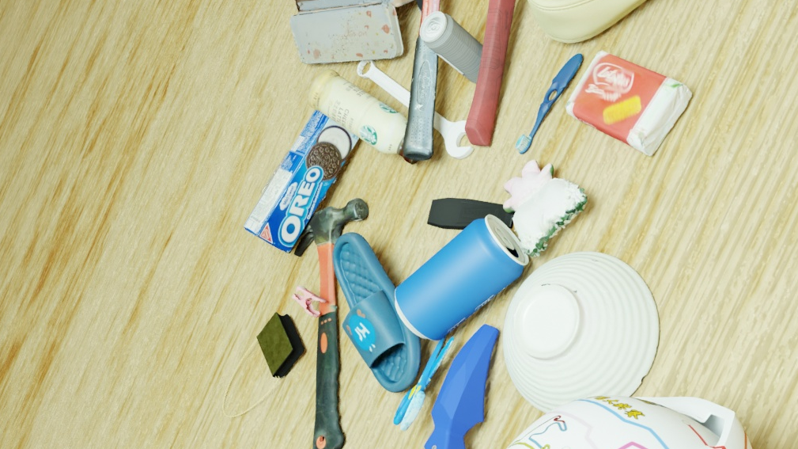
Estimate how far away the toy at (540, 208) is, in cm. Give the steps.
Edges: (583, 189), (524, 250)
True span ≈ 9.3 cm
Span in pixels = √((583 − 524)² + (250 − 189)²) = 85 px
Focal length ≈ 730 px
Depth = focal length × true span ÷ span in pixels = 730 × 9.3 ÷ 85 = 79.9 cm
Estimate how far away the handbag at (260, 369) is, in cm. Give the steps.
Edges: (294, 323), (225, 416)
True span ≈ 16.3 cm
Span in pixels = √((294 − 225)² + (416 − 323)²) = 116 px
Depth = focal length × true span ÷ span in pixels = 730 × 16.3 ÷ 116 = 102.6 cm
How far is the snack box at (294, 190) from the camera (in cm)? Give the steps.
Edges: (337, 124), (265, 241)
True span ≈ 19.1 cm
Span in pixels = √((337 − 265)² + (241 − 124)²) = 137 px
Depth = focal length × true span ÷ span in pixels = 730 × 19.1 ÷ 137 = 101.8 cm
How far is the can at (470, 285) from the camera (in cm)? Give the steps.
Edges: (406, 326), (514, 233)
True span ≈ 15.9 cm
Span in pixels = √((514 − 406)² + (326 − 233)²) = 143 px
Depth = focal length × true span ÷ span in pixels = 730 × 15.9 ÷ 143 = 81.2 cm
